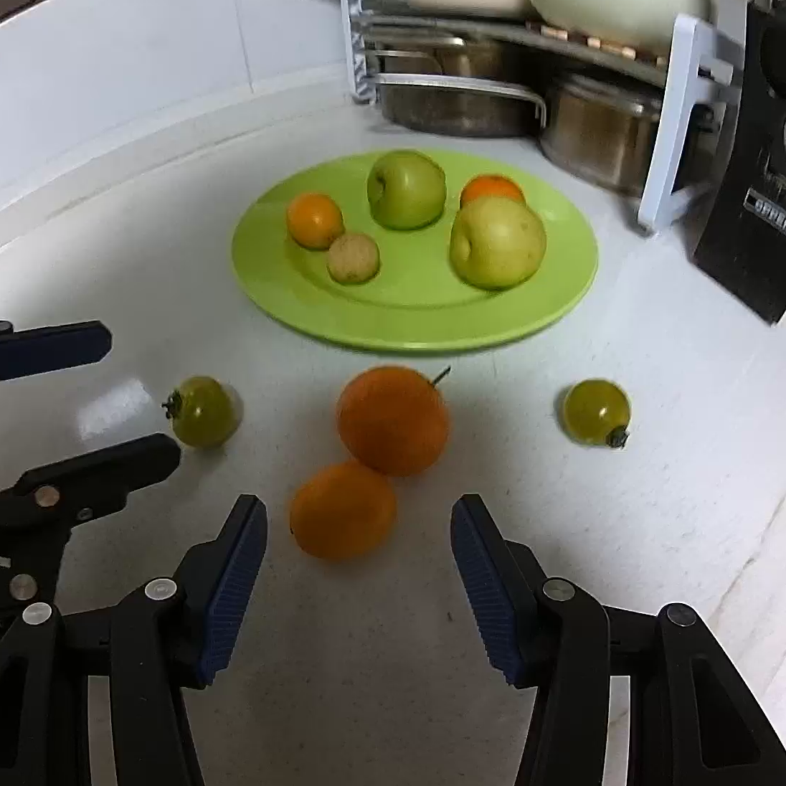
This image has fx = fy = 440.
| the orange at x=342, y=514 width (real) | 35 mm |
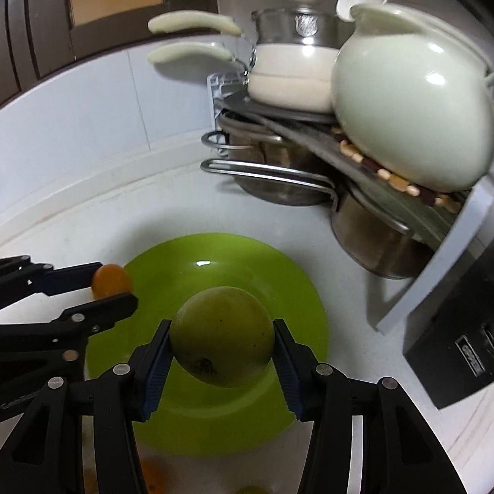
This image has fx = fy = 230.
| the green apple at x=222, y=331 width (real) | 45 mm |
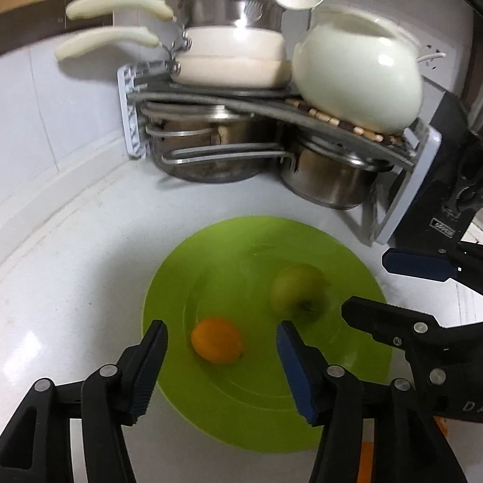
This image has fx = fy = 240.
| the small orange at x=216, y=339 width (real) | 36 mm |
